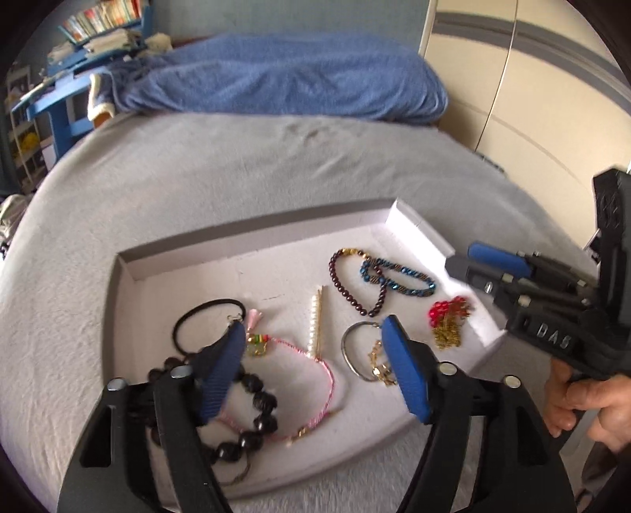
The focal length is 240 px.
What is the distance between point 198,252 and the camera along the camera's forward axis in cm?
19.2

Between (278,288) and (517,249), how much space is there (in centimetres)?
39.2

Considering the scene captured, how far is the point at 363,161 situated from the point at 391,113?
1.626ft

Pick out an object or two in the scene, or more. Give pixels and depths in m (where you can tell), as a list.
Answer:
- silver bangle [351,347]
- shallow white tray [252,237]: 0.210 m
- pink cord bracelet [320,391]
- dark red bead bracelet [347,284]
- blue bead bracelet [398,276]
- blue blanket [292,79]: 0.647 m

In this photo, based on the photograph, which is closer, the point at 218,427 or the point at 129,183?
the point at 218,427

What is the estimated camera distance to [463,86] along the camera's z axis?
105.1 centimetres

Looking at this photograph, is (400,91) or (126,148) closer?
(126,148)

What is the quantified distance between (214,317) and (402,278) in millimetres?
172

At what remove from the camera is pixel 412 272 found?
0.738 ft

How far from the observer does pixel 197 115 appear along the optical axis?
58.8 centimetres

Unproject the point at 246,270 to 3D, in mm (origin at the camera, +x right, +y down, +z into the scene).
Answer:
(-61, 8, 205)

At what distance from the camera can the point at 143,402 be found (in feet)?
0.184

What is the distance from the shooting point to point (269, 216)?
20.6cm

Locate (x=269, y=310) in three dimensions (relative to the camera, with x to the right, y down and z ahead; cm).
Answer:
(-3.6, 3.8, 18.3)

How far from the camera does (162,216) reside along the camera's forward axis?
247 millimetres

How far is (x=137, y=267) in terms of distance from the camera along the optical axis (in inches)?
6.65

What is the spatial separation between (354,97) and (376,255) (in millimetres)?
743

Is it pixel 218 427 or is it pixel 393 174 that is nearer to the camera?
pixel 218 427
